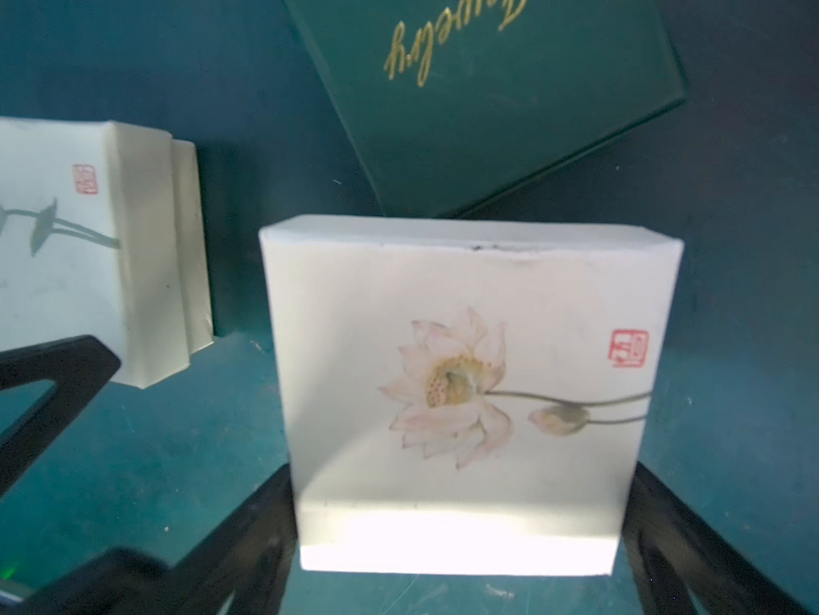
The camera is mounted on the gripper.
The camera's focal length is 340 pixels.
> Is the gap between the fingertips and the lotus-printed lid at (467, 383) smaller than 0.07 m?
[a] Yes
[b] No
[a]
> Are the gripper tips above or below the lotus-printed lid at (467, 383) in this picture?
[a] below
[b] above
[a]
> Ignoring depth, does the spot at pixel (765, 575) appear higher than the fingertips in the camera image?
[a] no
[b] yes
[a]
